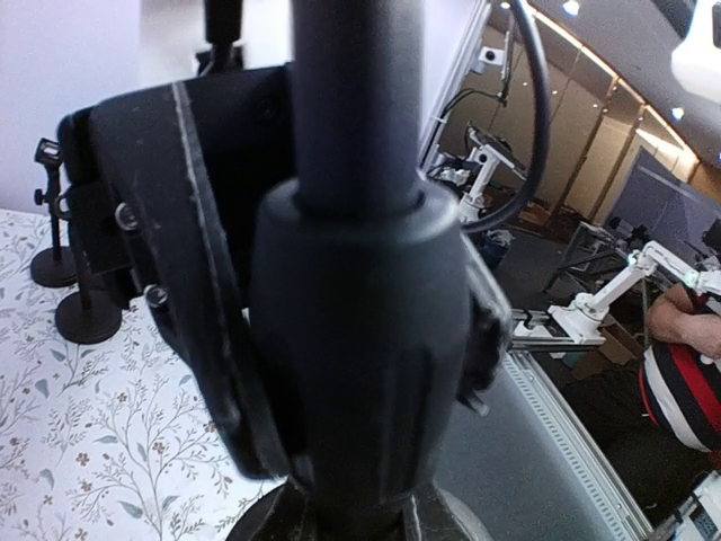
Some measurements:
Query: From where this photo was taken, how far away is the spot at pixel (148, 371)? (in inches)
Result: That's 18.4 in.
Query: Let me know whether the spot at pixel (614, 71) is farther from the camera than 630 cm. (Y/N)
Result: N
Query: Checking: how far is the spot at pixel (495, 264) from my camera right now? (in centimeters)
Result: Around 335.0 cm.
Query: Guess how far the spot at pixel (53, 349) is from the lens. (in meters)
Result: Looks like 0.419 m.
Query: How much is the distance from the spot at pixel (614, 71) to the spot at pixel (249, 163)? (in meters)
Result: Close to 5.276 m.
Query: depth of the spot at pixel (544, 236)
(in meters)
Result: Maybe 4.544 m.
